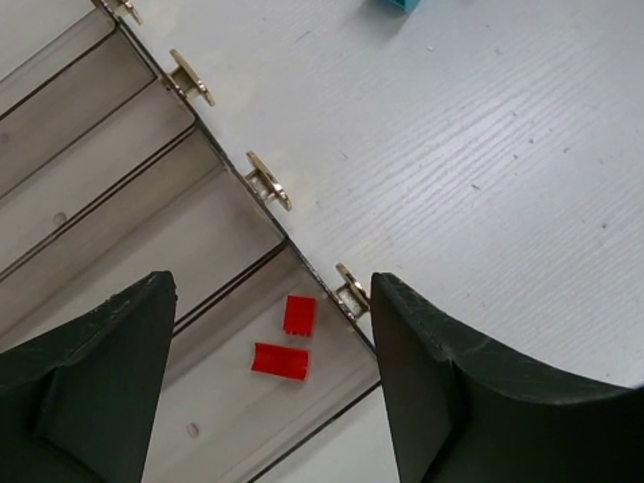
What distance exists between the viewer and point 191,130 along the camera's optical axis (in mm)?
337

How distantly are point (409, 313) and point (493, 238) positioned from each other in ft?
0.711

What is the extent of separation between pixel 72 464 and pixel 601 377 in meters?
0.285

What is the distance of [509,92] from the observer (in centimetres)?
32.6

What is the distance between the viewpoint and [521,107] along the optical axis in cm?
32.4

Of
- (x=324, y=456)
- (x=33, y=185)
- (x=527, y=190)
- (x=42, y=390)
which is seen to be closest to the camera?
(x=42, y=390)

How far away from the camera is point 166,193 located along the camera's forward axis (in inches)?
12.99

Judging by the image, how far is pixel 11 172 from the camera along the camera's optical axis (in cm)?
34.1

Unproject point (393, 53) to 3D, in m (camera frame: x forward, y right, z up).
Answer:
(0.337, 0.045, 0.120)

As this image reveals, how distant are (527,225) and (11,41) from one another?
37.1 cm

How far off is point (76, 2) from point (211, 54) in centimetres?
11.4

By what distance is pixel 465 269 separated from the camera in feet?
1.010

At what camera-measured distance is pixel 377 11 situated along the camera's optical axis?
344mm

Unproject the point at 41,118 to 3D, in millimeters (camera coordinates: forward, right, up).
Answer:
(347, -193, 85)

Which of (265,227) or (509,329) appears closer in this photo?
(509,329)

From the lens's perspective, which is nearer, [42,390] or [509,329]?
[42,390]

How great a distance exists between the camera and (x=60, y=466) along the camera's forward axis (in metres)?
0.076

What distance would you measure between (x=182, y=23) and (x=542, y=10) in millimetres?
235

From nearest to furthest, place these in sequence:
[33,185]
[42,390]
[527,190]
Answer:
1. [42,390]
2. [527,190]
3. [33,185]

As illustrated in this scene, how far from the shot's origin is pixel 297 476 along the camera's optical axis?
29.3 centimetres

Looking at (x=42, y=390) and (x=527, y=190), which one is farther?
(x=527, y=190)

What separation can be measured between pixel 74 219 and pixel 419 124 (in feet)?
0.743

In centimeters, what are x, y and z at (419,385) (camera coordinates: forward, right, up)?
(9.3, 1.7, -2.5)
